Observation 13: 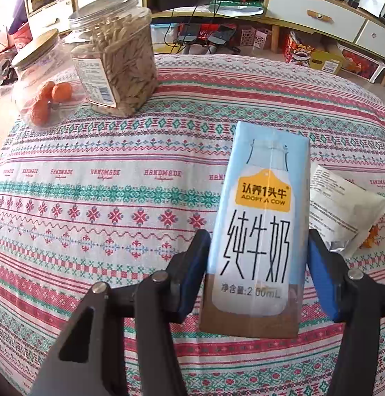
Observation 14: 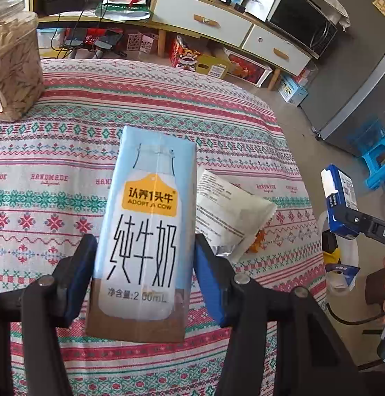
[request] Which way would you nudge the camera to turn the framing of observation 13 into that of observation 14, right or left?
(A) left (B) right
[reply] (B) right
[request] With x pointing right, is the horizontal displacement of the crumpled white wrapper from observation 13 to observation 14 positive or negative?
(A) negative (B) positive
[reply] (A) negative
